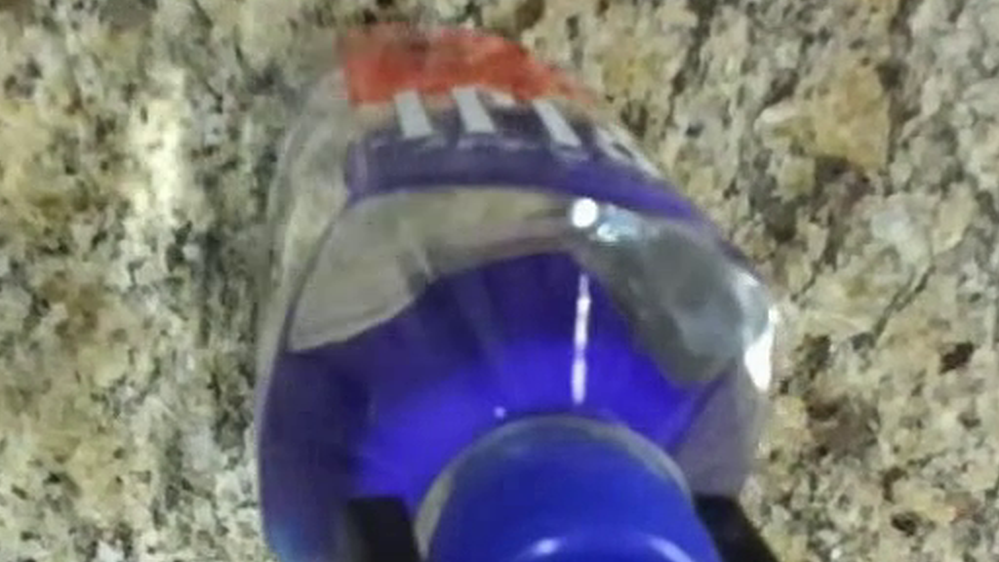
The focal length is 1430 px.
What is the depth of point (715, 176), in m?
0.312
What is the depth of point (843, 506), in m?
0.339
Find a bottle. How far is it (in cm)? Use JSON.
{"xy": [514, 324], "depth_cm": 16.4}
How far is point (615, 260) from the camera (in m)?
0.169
